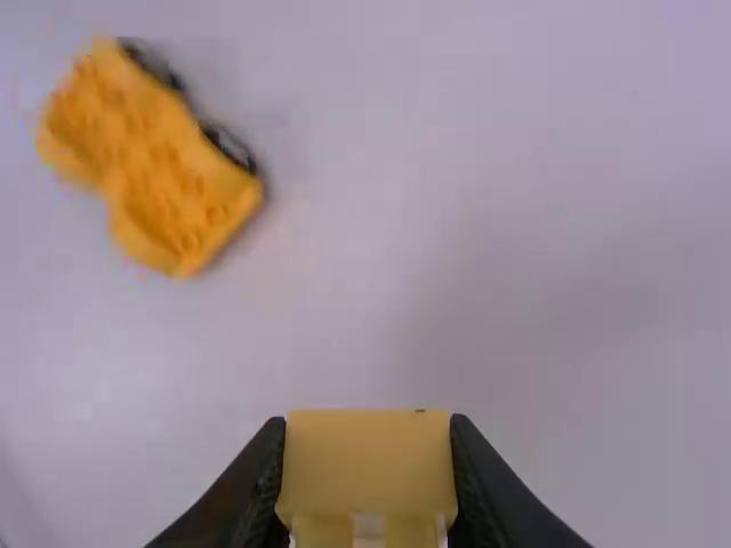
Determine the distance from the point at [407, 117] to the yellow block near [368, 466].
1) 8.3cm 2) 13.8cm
2
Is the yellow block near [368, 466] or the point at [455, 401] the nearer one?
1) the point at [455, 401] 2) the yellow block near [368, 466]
2
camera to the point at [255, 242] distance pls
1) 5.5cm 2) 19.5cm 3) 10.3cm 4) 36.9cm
2
